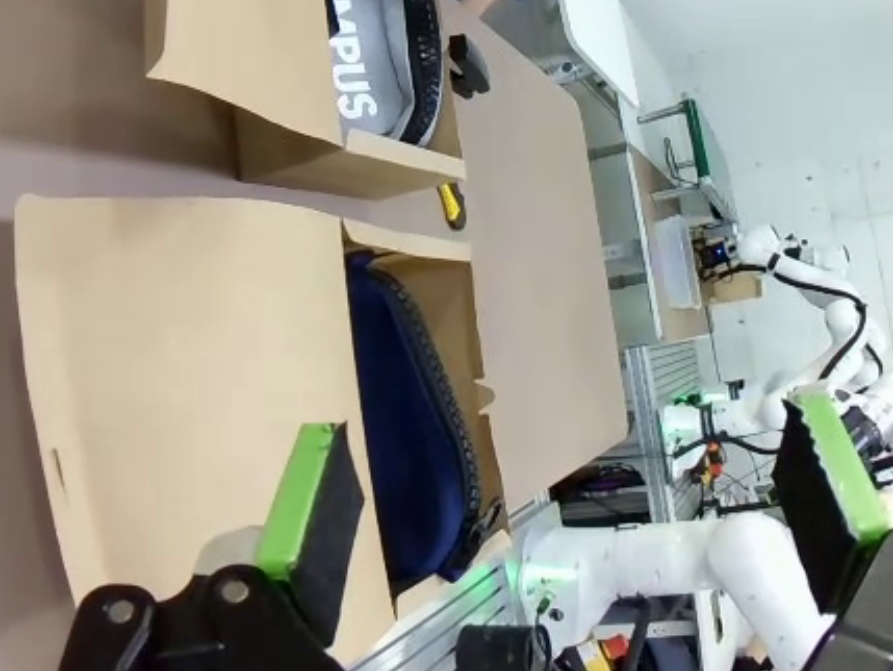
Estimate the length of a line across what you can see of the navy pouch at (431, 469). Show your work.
Actual span ~ 20.2 cm
Edge pixels: (400, 281), (450, 579)
Span in the image = sqrt((450 - 400)**2 + (579 - 281)**2) = 302 px
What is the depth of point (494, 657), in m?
0.84
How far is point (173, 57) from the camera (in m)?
0.27
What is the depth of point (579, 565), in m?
1.03
